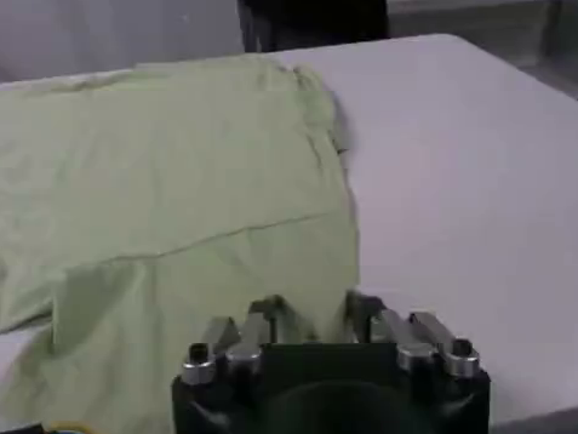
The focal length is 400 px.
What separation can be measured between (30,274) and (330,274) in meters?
0.196

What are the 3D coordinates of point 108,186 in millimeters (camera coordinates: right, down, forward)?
(-149, -25, 338)

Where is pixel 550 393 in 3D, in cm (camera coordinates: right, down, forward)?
(12.5, 8.4, 18.2)

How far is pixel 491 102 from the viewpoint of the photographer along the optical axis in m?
0.411

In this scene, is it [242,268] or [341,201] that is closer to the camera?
[242,268]

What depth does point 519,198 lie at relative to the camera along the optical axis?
29.1cm

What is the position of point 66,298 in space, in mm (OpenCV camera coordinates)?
(-133, 49, 244)

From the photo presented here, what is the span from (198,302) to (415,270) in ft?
0.442

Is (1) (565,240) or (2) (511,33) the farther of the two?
(2) (511,33)

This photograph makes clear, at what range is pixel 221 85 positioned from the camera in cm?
48.7

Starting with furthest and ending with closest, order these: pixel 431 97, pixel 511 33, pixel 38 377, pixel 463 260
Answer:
pixel 511 33 → pixel 431 97 → pixel 463 260 → pixel 38 377

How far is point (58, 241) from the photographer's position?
0.290m

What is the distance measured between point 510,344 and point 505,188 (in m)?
0.142

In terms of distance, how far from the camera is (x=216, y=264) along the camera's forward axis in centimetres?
26.5

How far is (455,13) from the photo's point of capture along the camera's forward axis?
1538mm

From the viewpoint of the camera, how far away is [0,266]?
0.906 feet

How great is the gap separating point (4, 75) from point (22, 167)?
1817 mm

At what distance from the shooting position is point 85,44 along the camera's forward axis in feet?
5.711

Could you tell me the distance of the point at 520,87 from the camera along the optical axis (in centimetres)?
43.4

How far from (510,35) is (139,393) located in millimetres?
1902

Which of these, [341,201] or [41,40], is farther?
[41,40]

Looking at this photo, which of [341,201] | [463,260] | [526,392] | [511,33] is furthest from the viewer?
[511,33]

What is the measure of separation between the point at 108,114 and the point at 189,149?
0.136 meters
